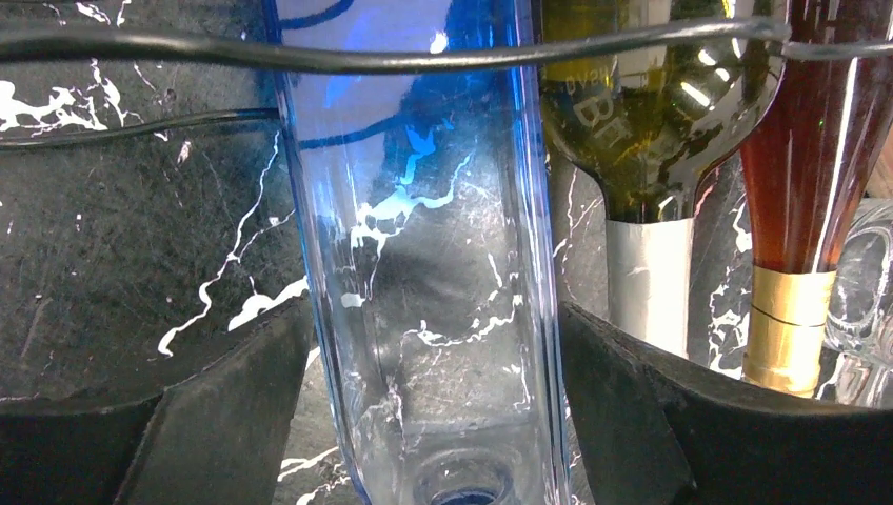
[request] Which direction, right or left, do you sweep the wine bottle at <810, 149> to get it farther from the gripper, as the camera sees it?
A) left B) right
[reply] B)
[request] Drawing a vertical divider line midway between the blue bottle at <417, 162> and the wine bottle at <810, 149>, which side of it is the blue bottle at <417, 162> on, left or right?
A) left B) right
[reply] A)
